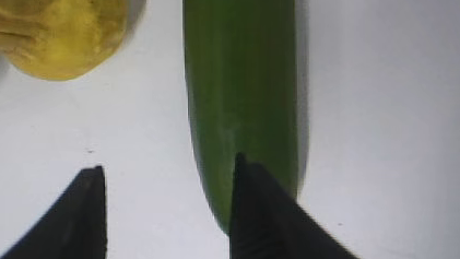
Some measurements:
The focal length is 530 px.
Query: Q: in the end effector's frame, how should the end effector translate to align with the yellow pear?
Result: I'd say 1.9 inches to the left and 0.6 inches up.
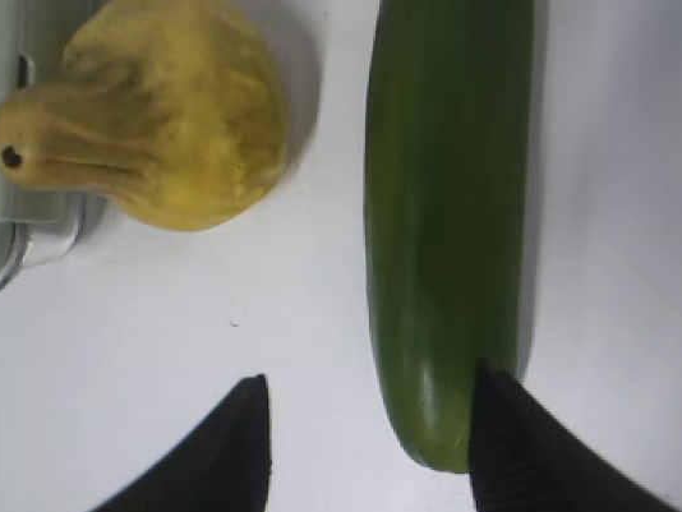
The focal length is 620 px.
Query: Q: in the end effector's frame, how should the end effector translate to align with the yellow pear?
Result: I'd say 2.1 inches to the left and 1.7 inches up.
